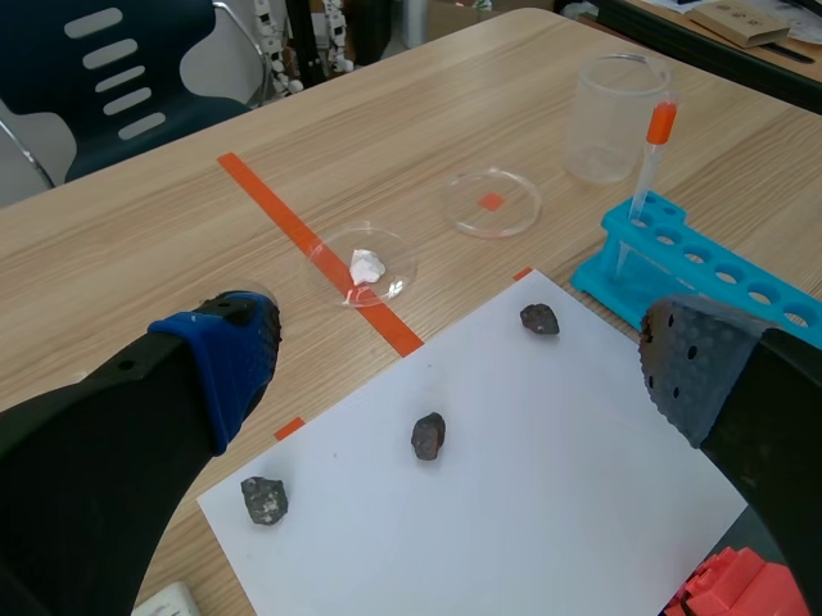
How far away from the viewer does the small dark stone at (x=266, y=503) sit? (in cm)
The camera is separated from the small dark stone at (x=266, y=503) by 28.2 centimetres.
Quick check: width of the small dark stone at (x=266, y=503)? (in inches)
In reality, the small dark stone at (x=266, y=503) is 0.8 inches wide.
